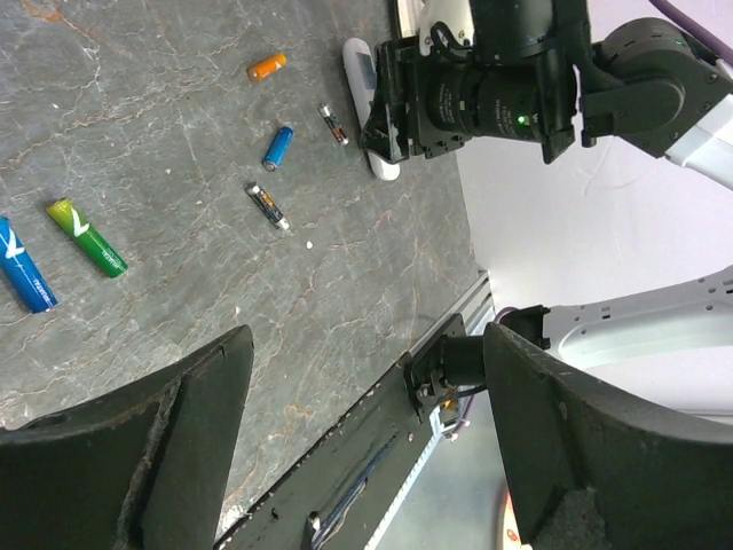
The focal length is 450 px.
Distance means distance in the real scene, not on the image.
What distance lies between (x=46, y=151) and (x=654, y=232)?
775 millimetres

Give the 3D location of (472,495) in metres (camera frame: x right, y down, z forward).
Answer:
(0.142, 0.315, 0.641)

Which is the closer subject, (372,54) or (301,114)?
(301,114)

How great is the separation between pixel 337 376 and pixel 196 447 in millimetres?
295

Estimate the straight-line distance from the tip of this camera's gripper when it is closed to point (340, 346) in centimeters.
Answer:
25.6

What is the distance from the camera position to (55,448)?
0.057 m

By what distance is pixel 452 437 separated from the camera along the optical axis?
0.591 metres

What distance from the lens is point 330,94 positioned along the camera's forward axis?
0.431 metres

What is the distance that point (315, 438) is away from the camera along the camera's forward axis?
355 mm

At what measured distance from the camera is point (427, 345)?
552 millimetres

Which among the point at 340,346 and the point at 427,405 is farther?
the point at 427,405

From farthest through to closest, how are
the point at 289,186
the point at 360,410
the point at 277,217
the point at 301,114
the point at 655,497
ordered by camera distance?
1. the point at 360,410
2. the point at 301,114
3. the point at 289,186
4. the point at 277,217
5. the point at 655,497

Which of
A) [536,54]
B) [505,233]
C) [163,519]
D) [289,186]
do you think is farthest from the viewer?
[505,233]

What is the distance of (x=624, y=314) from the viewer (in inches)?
17.28

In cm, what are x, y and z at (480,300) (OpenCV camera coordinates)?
(18.7, 4.3, 78.7)

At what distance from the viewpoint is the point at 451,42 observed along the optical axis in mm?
360

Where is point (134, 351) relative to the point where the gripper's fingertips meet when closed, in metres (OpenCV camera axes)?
(-0.123, 0.020, 0.085)

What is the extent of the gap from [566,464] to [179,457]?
0.253 ft

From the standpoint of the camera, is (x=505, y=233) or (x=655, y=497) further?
(x=505, y=233)

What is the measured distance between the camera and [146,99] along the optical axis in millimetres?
256

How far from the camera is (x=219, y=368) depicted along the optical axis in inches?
4.54

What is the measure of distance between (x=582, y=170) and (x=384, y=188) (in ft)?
1.288

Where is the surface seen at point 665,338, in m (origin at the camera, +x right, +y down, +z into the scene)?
(0.274, 0.059, 0.417)

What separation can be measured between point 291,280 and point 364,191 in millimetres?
159

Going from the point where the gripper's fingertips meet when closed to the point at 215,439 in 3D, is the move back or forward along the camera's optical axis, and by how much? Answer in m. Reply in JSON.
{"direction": "back", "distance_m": 0.036}

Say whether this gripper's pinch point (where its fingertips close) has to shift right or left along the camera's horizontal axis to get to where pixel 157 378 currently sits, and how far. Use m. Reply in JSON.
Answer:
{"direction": "left", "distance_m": 0.045}

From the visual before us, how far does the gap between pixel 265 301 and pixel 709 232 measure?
2.249 ft
